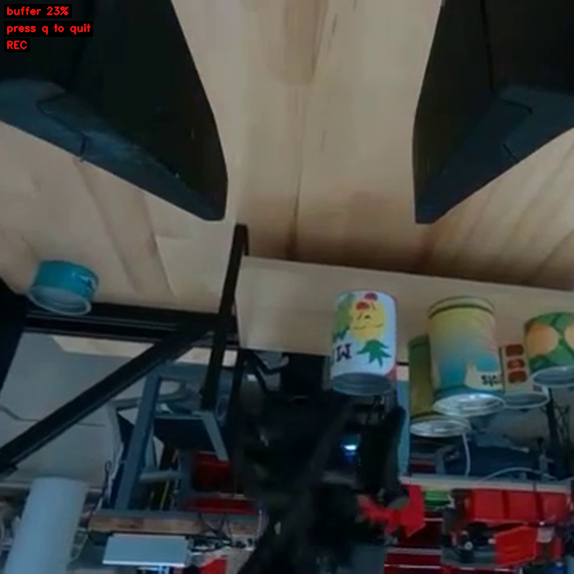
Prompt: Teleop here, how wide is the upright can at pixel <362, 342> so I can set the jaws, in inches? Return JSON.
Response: {"estimate_in": 2.3}

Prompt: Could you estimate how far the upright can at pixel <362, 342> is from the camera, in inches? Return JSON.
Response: {"estimate_in": 18.6}

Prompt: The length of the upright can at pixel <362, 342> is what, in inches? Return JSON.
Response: {"estimate_in": 3.9}

